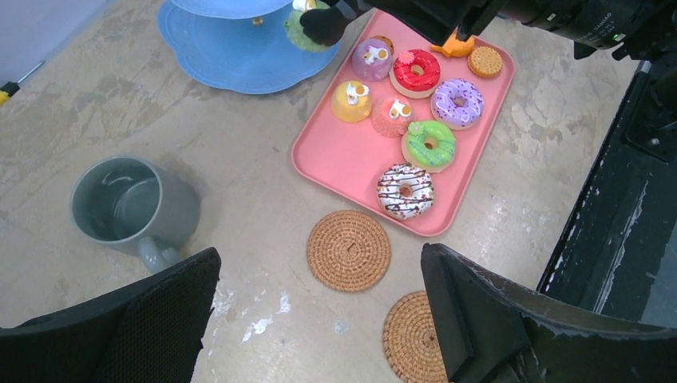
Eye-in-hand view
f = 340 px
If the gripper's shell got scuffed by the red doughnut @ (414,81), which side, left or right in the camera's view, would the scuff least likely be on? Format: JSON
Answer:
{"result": "left"}
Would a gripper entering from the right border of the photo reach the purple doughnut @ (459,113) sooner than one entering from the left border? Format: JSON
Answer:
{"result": "yes"}
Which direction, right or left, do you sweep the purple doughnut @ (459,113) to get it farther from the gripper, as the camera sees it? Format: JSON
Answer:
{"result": "right"}
